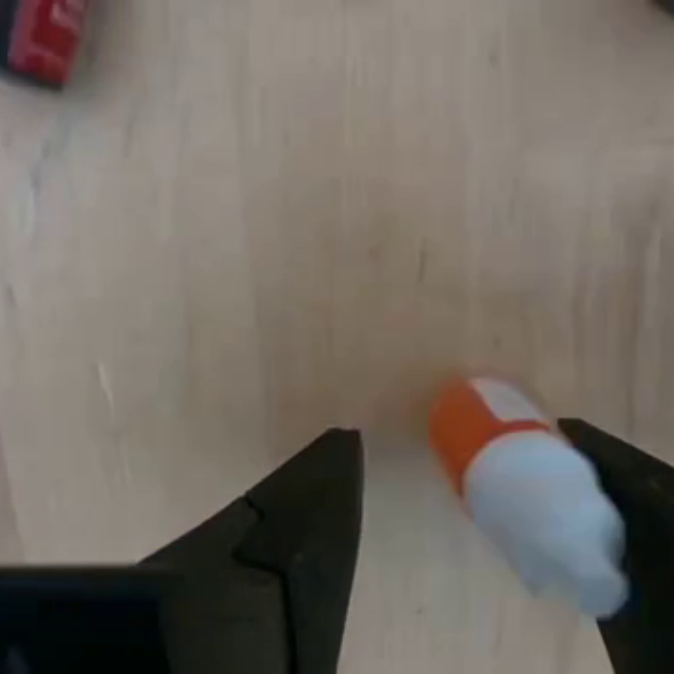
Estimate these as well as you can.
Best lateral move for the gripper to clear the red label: right.
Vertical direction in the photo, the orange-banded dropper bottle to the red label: up.
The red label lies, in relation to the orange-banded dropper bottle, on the left side of it in the image.
